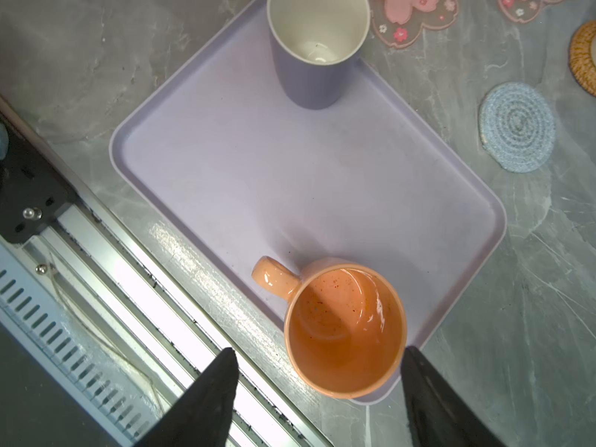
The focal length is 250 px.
Before approaching the lavender cup at <311, 70>, the arm must first move 0.1 inches left and 3.7 inches up.
To bring the tool in line with the orange mug at <345, 320>, nudge it right.
Projected onto the approach axis, the distance from the fingertips to the lavender cup at <311, 70> comes to 6.9 inches.
In this image, the depth of the orange mug at <345, 320> is roughly 10.5 inches.
